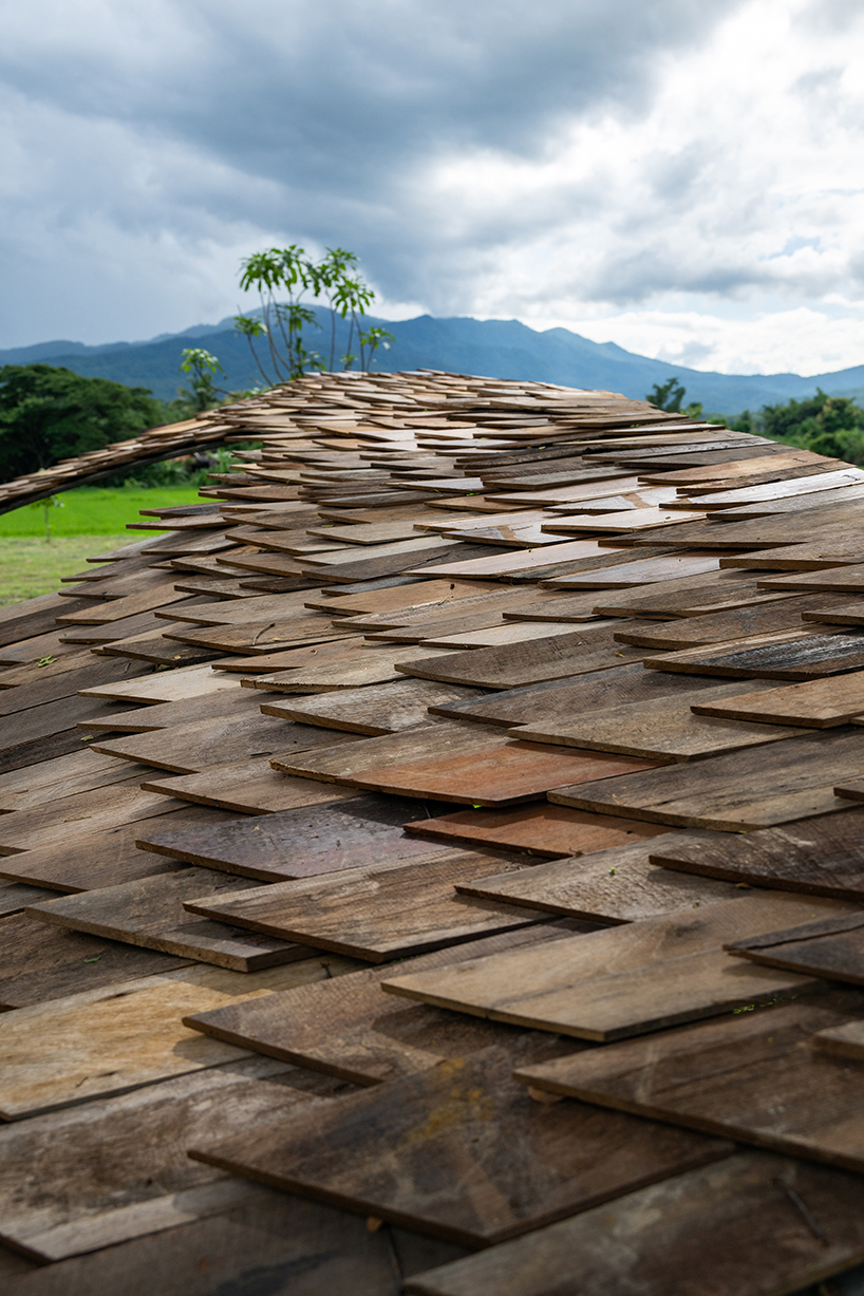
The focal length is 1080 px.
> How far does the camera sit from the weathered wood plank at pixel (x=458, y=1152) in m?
It's roughly 0.467 meters from the lens.
